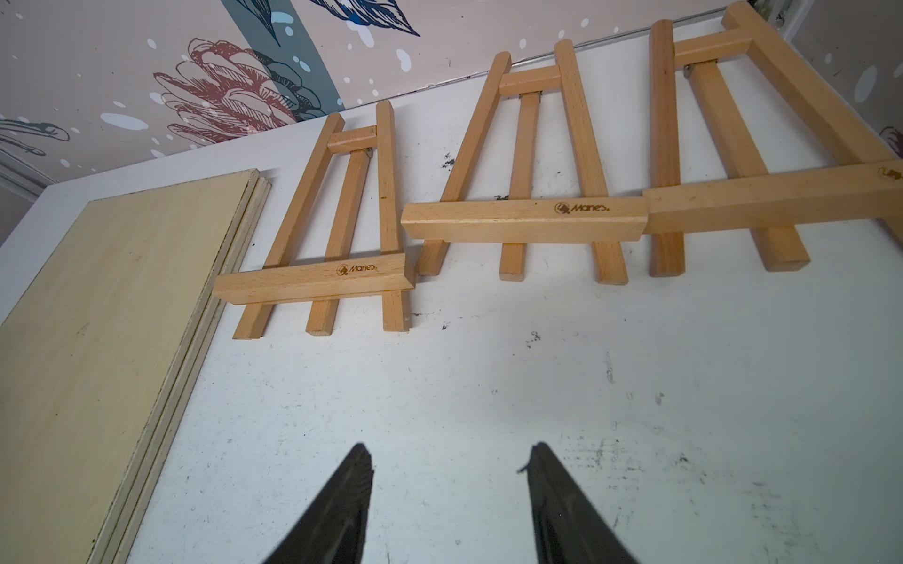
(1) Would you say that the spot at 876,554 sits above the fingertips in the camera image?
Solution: No.
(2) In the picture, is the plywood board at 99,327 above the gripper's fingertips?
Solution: Yes.
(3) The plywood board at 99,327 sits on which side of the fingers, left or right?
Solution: Left.
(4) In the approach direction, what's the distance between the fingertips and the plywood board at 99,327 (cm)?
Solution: 21.6 centimetres from the fingertips.
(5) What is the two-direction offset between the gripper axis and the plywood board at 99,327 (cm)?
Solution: Move the gripper 37.8 centimetres to the left and 10.8 centimetres down.
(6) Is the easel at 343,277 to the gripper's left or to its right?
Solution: That's left.
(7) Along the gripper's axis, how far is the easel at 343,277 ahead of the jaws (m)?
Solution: About 0.173 metres along the axis.
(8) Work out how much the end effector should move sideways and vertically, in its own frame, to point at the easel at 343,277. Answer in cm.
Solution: To line the gripper up with the easel at 343,277 in its own frame, it should move 9.0 centimetres to the left and 2.9 centimetres down.
